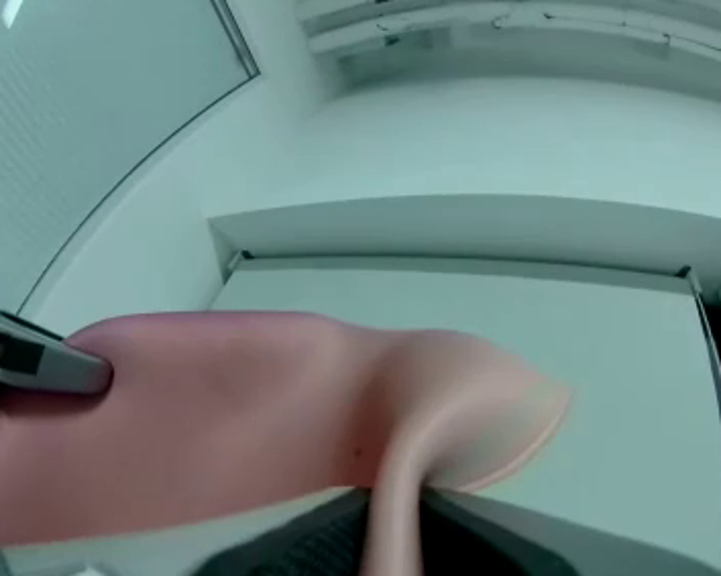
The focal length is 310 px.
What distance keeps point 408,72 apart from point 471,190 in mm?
1231

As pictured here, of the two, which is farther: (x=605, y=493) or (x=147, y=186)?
(x=147, y=186)

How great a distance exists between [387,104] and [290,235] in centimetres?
70.5

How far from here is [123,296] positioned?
2.316 feet

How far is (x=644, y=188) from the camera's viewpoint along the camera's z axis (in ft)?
1.613

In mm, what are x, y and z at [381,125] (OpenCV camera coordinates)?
(64, -561, 1018)

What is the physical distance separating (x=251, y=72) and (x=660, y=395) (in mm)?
1565

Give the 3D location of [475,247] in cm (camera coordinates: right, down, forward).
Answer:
(26.7, -10.1, 69.4)

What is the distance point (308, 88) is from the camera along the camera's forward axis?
1.327 metres

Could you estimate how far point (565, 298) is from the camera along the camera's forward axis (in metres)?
0.556

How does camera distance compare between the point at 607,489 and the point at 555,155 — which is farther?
the point at 555,155

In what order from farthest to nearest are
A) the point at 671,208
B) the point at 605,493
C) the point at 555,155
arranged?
the point at 555,155 → the point at 671,208 → the point at 605,493

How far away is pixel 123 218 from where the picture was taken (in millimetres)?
704

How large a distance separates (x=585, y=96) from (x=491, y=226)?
0.758 metres

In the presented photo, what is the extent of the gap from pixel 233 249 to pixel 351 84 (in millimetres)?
1218

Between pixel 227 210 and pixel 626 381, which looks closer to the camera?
pixel 626 381

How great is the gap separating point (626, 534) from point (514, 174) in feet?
2.371

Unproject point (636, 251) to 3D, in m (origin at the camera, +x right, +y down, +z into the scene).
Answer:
(0.593, -0.103, 0.523)

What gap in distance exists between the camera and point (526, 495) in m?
0.364

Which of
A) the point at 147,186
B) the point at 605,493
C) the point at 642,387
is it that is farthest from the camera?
the point at 147,186

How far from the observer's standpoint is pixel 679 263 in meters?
0.486

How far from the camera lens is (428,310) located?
0.647 metres

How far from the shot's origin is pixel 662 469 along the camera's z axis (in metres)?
0.299
